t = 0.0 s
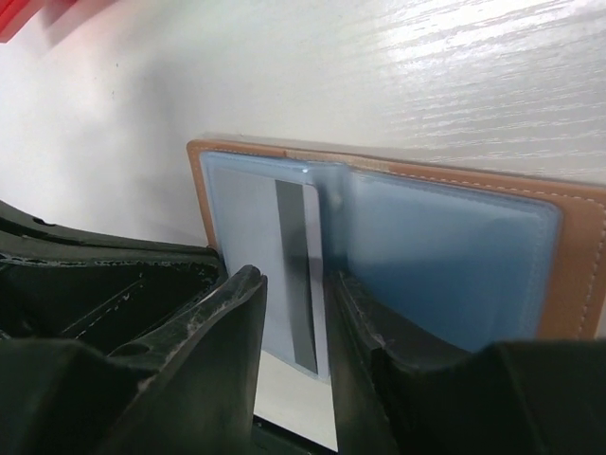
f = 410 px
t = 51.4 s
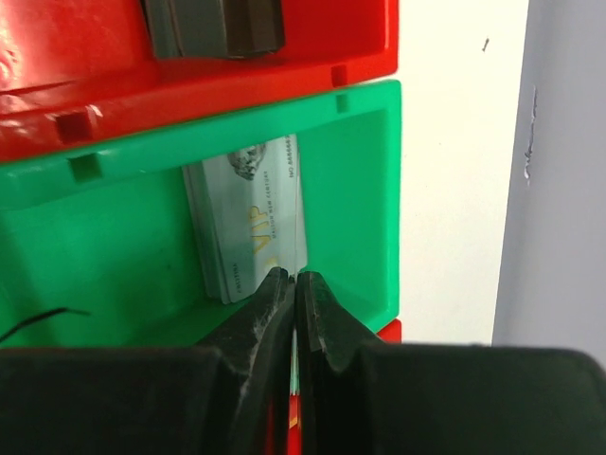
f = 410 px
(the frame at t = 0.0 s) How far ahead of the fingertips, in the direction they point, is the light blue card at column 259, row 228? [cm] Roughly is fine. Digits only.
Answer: 2
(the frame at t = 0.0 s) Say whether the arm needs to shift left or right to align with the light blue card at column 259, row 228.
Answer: left
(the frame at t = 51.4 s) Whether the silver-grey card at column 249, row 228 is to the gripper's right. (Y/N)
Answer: N.
